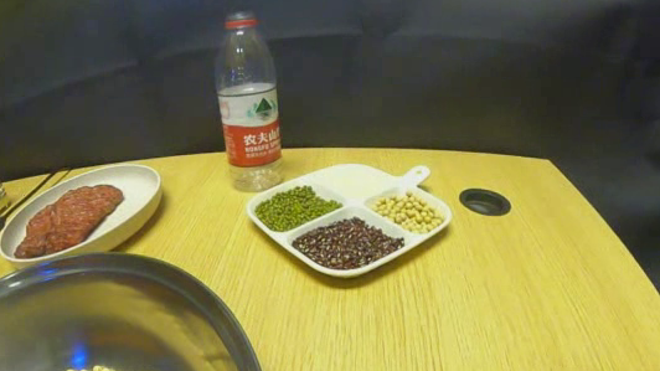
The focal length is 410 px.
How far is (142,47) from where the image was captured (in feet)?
1.564

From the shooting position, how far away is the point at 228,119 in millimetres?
396

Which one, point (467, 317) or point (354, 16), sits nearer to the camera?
point (467, 317)

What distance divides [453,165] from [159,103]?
0.399 metres

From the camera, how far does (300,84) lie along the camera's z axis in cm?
50.2

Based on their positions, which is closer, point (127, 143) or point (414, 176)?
point (414, 176)

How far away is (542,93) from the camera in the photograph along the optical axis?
0.476 metres

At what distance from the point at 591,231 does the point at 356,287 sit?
0.270 metres

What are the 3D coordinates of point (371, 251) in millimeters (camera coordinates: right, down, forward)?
(32, 57, 302)

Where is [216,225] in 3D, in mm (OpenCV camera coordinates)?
(-110, 41, 373)

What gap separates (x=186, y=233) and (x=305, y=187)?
129 mm

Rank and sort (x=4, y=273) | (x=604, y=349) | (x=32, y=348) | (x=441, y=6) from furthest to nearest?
(x=441, y=6) → (x=4, y=273) → (x=604, y=349) → (x=32, y=348)

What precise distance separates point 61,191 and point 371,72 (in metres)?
0.425

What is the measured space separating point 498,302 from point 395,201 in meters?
0.148

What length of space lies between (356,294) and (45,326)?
0.218 meters

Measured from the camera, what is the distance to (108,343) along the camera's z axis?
19.4 centimetres

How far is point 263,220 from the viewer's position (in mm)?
355

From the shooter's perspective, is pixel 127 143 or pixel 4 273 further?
pixel 127 143

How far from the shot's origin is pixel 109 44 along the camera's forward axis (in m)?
0.470

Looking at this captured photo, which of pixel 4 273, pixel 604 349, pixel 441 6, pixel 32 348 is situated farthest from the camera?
pixel 441 6

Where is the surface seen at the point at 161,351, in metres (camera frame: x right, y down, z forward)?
(-0.093, 0.099, 0.185)

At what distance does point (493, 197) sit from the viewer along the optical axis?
0.406 metres

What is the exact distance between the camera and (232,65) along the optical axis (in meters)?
0.376
